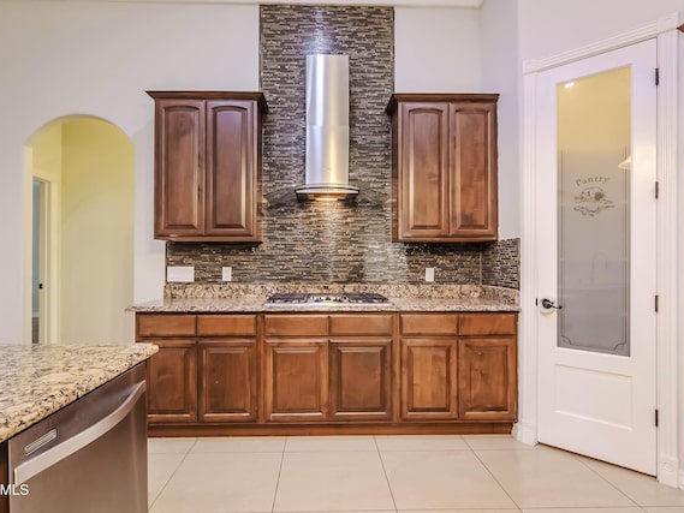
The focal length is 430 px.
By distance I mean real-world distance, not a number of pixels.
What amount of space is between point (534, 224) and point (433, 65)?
5.61 feet

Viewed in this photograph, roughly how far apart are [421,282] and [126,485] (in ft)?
9.15

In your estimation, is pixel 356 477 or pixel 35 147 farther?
pixel 35 147

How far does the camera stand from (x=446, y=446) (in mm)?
2901

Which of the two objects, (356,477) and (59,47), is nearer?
(356,477)

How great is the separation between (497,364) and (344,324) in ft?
3.59

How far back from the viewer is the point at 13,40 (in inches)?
141

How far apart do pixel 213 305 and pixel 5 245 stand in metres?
2.06

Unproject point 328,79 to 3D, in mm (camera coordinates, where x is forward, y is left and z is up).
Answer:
(3440, 107, 1402)

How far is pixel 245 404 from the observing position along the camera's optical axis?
2951 millimetres

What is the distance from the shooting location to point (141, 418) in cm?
144

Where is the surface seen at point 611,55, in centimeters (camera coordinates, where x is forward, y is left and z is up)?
(267, -163, 121)

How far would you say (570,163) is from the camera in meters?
2.86

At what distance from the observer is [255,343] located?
2.97 m

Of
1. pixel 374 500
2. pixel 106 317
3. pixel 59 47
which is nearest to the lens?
pixel 374 500

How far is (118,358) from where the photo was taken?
133 cm

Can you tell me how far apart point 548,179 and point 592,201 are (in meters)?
0.29

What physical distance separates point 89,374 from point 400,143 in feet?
8.94

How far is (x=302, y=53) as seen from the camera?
12.1 ft

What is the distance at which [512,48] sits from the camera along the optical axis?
3155mm

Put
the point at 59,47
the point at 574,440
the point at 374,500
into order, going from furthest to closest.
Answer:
the point at 59,47
the point at 574,440
the point at 374,500

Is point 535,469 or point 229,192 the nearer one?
point 535,469

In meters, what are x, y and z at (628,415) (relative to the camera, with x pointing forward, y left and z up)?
(2.62, -1.69, -0.94)
